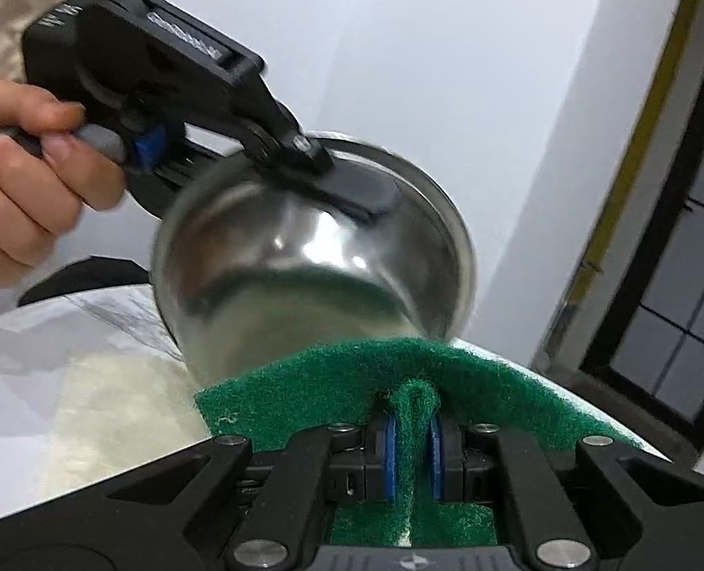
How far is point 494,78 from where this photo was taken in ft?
2.11

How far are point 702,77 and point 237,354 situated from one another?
243.3cm

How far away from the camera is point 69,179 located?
0.673 ft

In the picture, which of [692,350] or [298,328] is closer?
[298,328]

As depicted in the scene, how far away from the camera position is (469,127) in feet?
2.23

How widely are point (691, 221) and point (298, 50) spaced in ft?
6.31

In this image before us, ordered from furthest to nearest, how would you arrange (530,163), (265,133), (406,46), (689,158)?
(689,158), (406,46), (530,163), (265,133)

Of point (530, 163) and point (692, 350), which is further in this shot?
point (692, 350)

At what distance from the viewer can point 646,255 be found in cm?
205.0

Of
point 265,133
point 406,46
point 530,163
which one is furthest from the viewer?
point 406,46

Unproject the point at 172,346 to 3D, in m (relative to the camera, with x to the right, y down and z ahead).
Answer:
(-0.123, 0.041, 0.337)

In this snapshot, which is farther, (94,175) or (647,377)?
(647,377)

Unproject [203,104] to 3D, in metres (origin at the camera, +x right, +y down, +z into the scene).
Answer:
(-0.061, -0.072, 0.192)

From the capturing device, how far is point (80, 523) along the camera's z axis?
0.06 meters

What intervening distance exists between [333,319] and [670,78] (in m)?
2.38

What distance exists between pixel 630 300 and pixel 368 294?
2316 millimetres

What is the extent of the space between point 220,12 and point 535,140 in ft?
1.74

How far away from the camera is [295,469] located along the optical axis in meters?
0.08

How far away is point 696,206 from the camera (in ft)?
6.22

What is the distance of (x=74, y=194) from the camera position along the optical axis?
21.2cm

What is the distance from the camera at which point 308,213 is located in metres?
0.20

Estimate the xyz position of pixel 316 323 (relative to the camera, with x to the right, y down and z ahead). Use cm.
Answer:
(-1.4, 1.5, 20.0)

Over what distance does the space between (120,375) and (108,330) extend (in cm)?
5.2
